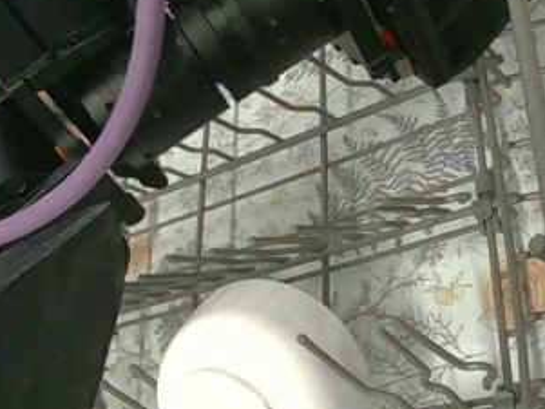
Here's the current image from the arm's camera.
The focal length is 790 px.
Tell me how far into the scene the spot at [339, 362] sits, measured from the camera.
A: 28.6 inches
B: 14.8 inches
B
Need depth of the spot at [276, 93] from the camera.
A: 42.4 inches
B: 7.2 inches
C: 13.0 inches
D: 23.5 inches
D
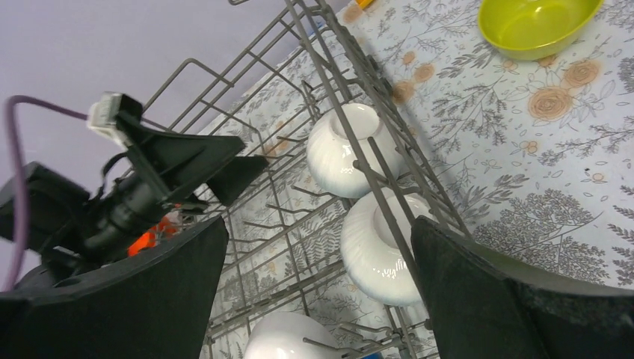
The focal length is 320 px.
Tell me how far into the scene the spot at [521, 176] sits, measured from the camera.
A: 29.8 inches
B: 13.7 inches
B
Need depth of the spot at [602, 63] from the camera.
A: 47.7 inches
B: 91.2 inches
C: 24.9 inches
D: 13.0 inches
D
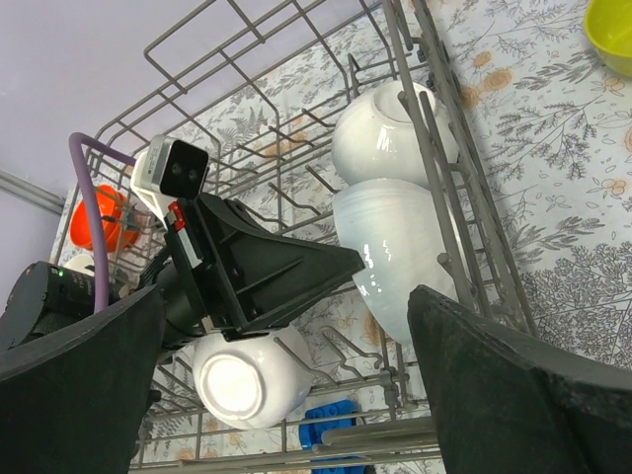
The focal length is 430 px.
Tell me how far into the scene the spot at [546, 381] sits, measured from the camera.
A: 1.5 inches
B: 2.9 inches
B
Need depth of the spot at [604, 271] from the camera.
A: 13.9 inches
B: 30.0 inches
A
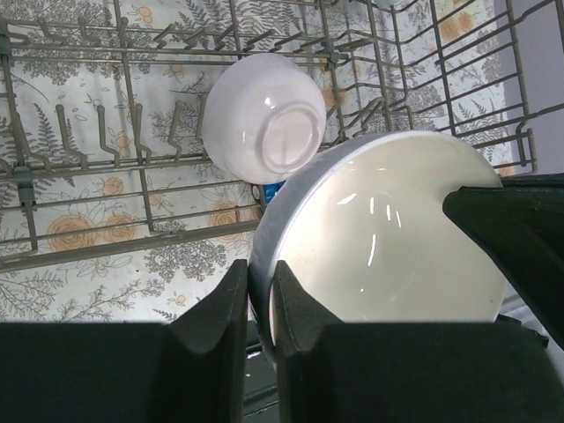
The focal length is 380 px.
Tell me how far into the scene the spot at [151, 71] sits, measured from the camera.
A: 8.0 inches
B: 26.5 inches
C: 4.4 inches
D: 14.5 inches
D
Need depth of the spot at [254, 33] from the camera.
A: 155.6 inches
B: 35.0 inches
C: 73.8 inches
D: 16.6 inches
D
